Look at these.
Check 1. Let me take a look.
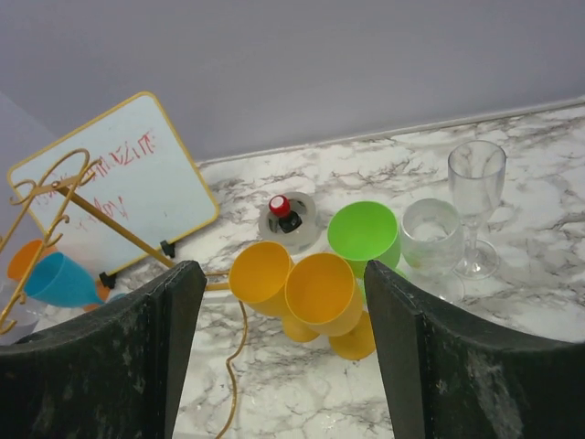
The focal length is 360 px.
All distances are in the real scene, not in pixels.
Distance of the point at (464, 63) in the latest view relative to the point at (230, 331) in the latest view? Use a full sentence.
The point at (230, 331) in the latest view and the point at (464, 63) in the latest view are 0.595 m apart.
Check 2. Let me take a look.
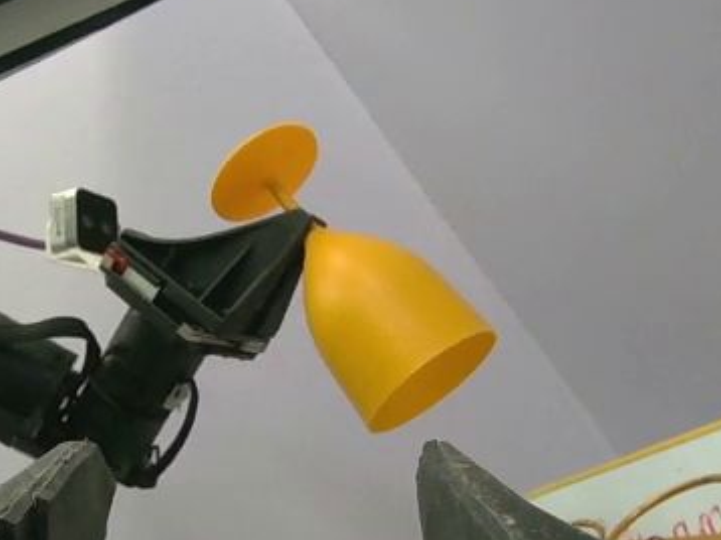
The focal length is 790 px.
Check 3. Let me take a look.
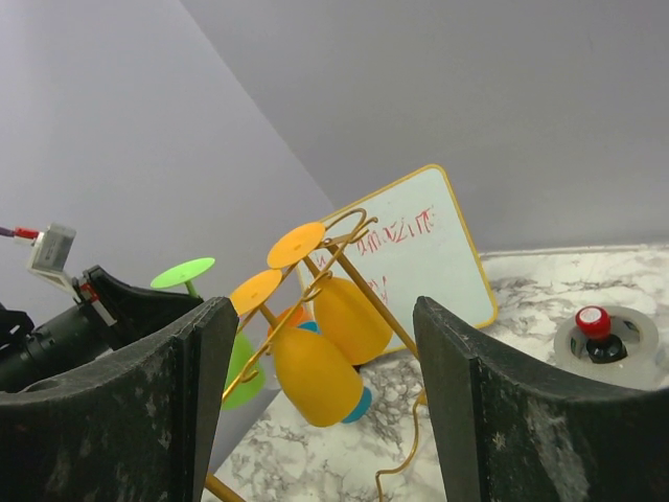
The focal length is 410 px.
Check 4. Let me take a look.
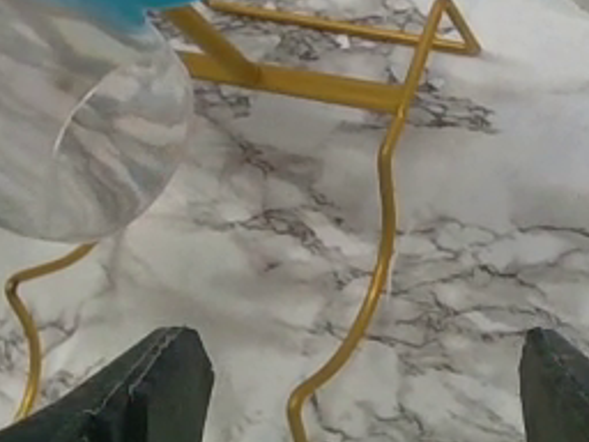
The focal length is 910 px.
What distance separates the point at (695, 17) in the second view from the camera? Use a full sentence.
Looking through the camera, the point at (695, 17) in the second view is about 0.624 m away.
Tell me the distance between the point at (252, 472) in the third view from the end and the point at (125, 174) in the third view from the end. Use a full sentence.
A straight line from the point at (252, 472) in the third view from the end to the point at (125, 174) in the third view from the end would be 0.350 m long.
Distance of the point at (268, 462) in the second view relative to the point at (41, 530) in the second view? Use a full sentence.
The point at (268, 462) in the second view lies at a distance from the point at (41, 530) in the second view of about 0.738 m.
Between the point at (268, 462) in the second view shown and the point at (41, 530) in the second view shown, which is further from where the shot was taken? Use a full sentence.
Between the point at (41, 530) in the second view shown and the point at (268, 462) in the second view shown, the more distant from the lens is the point at (268, 462) in the second view shown.
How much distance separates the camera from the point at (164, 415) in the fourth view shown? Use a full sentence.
The point at (164, 415) in the fourth view shown sits 0.124 m from the camera.
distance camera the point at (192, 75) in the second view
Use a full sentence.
The distance between the lens and the point at (192, 75) in the second view is 0.921 m.
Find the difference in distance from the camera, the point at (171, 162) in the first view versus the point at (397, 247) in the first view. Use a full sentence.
Relative to the camera, the point at (171, 162) in the first view is deeper than the point at (397, 247) in the first view by 0.295 m.
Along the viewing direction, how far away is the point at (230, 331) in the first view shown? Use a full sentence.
The point at (230, 331) in the first view shown is at a depth of 0.594 m.
